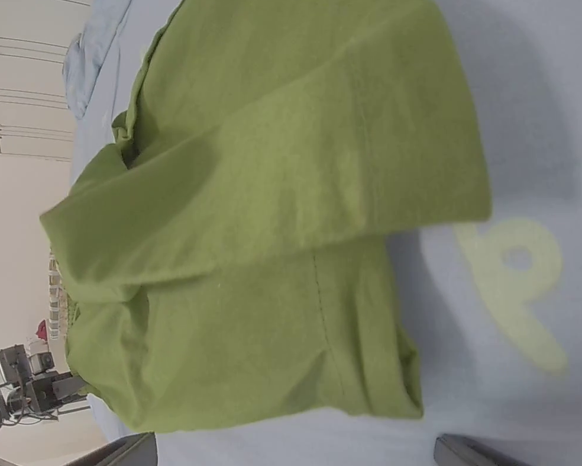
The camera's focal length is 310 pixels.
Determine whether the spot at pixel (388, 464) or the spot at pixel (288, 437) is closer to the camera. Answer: The spot at pixel (388, 464), it seems.
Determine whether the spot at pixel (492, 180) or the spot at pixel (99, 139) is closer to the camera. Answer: The spot at pixel (492, 180), it seems.
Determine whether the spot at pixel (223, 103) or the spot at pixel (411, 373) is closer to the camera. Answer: The spot at pixel (411, 373), it seems.
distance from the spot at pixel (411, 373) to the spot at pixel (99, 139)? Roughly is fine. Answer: It's about 64 cm.
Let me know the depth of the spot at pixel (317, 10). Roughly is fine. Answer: The camera is 11 cm from the spot at pixel (317, 10).
